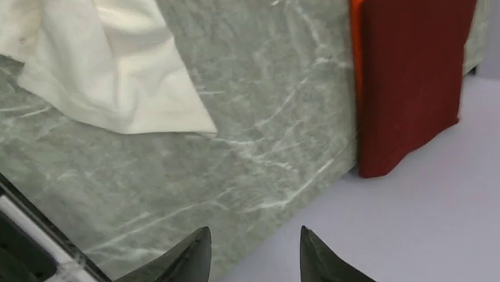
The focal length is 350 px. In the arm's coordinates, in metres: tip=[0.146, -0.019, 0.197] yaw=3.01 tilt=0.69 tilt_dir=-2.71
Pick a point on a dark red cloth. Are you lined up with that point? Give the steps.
Dark red cloth: at (418, 24)
Spot straight below the gripper: (131, 118)
Error right in the image: about 0.332 m
Error up in the image: about 0.057 m
Image right, in the arm's axes = (cos(yaw), sin(yaw)) = (cos(3.01), sin(3.01)) = (-0.991, 0.131)
Image up, in the arm's axes = (-sin(yaw), cos(yaw)) = (-0.131, -0.991)
Move = error right * image right + error up * image up = 0.332 * (-0.991, 0.131) + 0.057 * (-0.131, -0.991) = (-0.336, -0.013) m
New position = tip + move = (0.146, -0.019) + (-0.336, -0.013) = (-0.190, -0.032) m
Distance to move = sqrt((-0.336)^2 + (-0.013)^2) = 0.336 m
Lined up (within 0.02 m)? 0.336 >= 0.02, so no
